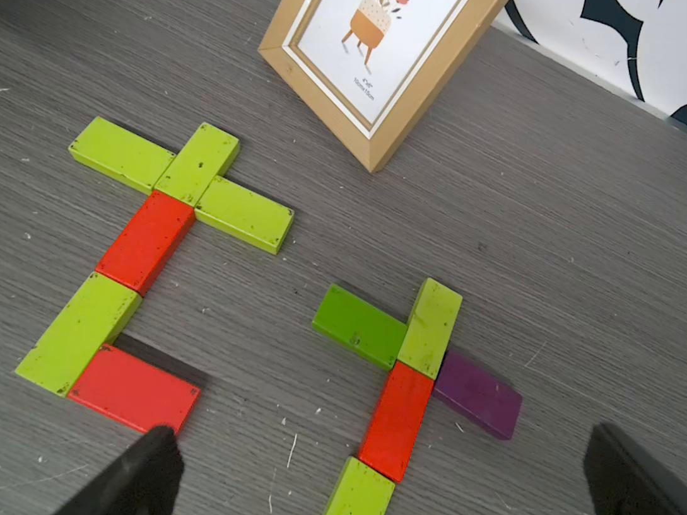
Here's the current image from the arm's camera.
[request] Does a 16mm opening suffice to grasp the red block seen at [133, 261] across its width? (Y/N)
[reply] N
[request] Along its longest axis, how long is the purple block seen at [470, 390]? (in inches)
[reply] 2.4in
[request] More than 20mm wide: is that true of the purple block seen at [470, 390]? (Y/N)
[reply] Y
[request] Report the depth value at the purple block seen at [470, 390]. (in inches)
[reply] 11.0in
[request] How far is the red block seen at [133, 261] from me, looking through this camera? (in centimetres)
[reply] 25.9cm
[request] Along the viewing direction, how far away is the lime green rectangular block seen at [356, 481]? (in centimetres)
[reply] 24.0cm
